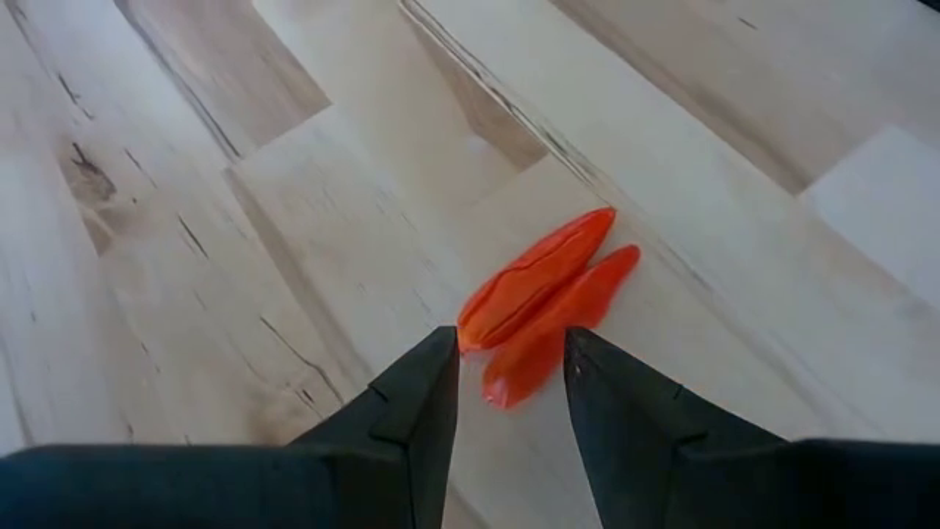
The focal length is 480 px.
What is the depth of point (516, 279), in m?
0.12
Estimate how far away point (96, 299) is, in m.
0.14
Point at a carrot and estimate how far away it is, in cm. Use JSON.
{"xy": [510, 296], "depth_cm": 12.1}
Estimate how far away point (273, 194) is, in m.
0.15
